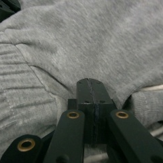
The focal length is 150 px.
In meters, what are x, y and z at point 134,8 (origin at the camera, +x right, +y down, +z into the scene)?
(0.047, -0.065, 0.133)

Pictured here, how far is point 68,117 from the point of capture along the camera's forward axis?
0.068 m

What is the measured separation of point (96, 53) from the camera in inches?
5.01

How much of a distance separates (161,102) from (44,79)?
2.90 inches

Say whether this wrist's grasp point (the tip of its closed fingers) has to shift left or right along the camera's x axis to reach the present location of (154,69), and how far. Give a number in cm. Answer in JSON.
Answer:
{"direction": "right", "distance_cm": 4.0}

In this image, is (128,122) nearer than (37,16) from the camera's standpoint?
Yes

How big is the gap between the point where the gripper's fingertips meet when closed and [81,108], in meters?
0.035

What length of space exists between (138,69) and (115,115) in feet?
0.177

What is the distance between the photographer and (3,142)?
0.090 meters

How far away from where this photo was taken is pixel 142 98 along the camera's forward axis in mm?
81

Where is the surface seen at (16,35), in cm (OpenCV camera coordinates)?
(-5.5, -3.8, 12.0)

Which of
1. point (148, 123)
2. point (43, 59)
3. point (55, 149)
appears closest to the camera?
point (55, 149)

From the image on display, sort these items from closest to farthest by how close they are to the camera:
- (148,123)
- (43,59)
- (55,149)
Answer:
(55,149)
(148,123)
(43,59)

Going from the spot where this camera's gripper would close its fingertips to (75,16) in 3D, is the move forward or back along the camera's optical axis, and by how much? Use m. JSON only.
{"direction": "forward", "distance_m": 0.026}

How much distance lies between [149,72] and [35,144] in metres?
0.073

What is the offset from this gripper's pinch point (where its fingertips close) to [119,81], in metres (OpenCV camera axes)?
(0.020, -0.008, -0.016)

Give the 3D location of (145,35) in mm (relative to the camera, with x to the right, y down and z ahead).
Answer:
(51, -37, 120)

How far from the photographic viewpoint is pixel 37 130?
0.089 meters

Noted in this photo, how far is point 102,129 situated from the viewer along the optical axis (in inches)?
3.16

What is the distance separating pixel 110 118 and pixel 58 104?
0.037 metres

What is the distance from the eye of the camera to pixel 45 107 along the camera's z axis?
0.301 ft

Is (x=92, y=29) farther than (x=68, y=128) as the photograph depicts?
Yes

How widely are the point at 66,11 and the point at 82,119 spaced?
114 mm

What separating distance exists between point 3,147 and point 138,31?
0.129 metres

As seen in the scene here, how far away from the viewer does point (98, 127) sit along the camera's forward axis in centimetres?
8.0

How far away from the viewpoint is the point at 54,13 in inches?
5.59

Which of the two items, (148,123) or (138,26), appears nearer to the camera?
(148,123)
